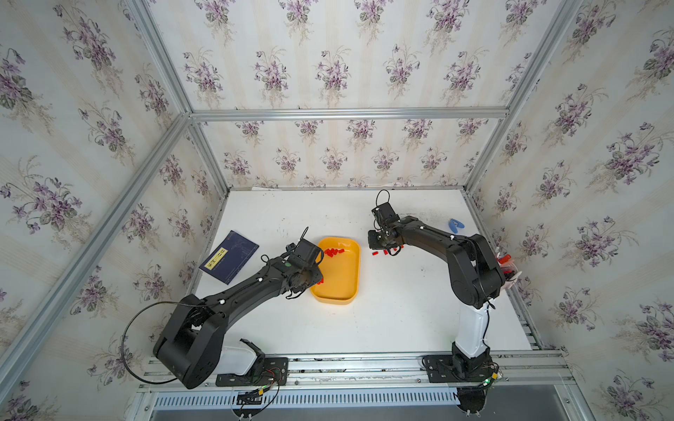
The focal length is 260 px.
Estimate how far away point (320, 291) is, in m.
0.908
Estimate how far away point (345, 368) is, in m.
0.761
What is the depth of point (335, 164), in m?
1.176
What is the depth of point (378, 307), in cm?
87.2
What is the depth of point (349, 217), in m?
1.121
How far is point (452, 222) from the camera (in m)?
1.086
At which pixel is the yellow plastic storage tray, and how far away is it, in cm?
(341, 285), 91.2 cm
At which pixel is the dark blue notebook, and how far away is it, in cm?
(231, 256), 98.2 cm
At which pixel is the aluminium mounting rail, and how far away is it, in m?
(524, 369), 0.763 m
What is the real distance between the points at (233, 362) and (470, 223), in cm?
101.3
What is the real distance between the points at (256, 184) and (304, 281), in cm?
70.3
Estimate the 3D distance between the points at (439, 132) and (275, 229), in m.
0.801
